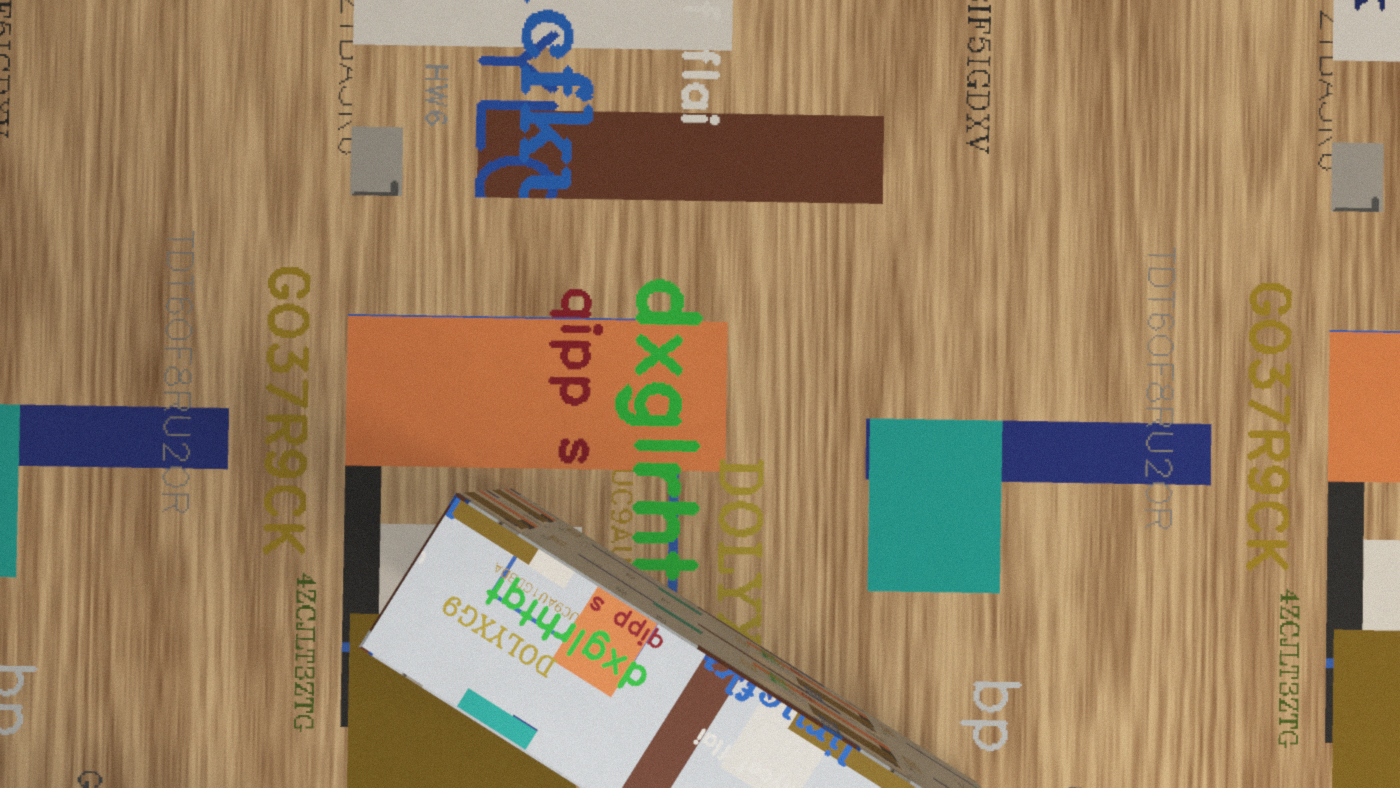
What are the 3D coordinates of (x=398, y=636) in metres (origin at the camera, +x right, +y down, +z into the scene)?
(-0.083, 0.067, 0.901)

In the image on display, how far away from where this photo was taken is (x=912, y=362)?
3.855 feet

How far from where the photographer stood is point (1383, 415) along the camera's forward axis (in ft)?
3.854

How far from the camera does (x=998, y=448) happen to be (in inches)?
46.23

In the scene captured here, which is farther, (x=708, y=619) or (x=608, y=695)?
(x=708, y=619)

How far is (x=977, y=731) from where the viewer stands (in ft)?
3.844

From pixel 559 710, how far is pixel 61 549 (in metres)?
0.335

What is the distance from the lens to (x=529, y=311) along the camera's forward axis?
1175 mm

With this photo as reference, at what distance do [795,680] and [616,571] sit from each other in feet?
0.244

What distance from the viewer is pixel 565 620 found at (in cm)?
90.1

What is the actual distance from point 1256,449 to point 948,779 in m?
0.202

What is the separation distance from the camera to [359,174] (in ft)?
3.860

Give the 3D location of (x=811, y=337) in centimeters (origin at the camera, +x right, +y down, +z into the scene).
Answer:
(4.0, -2.0, 117.5)

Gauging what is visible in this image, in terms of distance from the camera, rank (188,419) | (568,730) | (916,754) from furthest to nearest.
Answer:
(188,419) → (916,754) → (568,730)

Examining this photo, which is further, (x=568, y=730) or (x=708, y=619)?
(x=708, y=619)

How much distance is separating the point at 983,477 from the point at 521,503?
7.05 inches

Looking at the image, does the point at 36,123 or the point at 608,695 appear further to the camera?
the point at 36,123

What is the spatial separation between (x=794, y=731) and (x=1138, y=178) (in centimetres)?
35.1

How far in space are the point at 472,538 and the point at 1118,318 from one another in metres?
0.354

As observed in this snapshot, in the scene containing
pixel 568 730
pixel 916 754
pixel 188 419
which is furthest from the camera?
pixel 188 419

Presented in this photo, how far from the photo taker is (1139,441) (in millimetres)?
1174

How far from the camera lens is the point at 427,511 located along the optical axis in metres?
1.174

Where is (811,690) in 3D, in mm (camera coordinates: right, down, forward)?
(37, 97, 1069)
